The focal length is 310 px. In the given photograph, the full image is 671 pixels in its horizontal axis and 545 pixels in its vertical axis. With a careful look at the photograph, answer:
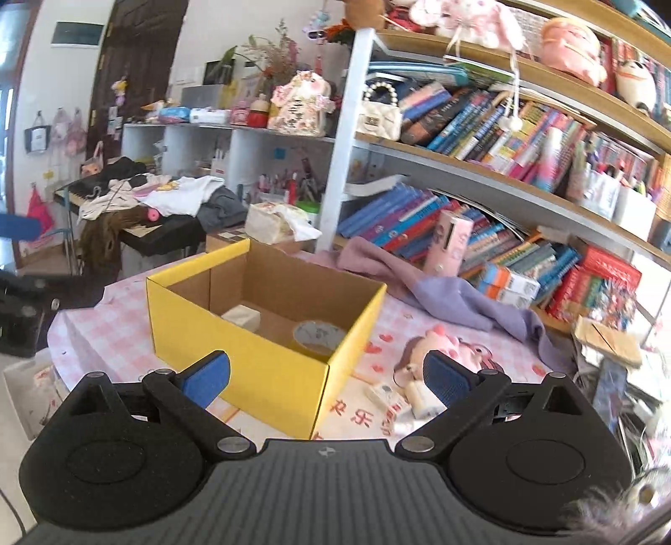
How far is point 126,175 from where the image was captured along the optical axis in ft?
2.878

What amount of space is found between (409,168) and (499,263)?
15.86 inches

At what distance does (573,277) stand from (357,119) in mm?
675

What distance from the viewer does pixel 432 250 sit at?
0.701 meters

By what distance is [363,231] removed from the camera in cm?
83.6

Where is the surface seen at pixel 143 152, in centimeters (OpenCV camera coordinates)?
(-89.1, -62.2, 124.9)

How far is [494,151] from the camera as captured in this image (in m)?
0.624

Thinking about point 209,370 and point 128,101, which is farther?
point 128,101

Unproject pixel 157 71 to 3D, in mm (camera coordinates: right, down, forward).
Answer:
(-956, -1178, 1285)

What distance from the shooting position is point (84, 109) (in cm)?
163.1

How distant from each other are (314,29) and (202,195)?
560 millimetres

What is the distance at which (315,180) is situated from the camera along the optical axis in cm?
102.8

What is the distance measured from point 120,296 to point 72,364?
185 mm

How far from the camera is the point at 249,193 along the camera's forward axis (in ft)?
3.426

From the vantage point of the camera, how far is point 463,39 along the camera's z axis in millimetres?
492

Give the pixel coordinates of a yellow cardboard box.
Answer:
[234, 356]

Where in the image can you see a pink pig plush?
[444,342]

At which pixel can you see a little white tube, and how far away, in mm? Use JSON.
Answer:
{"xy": [419, 396], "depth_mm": 370}

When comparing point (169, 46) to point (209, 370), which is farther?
point (169, 46)

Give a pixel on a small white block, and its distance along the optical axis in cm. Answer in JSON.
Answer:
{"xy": [243, 317], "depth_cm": 44.7}

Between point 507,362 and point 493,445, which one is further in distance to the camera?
point 507,362

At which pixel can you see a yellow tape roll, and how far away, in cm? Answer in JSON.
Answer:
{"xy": [318, 336], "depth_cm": 43.0}
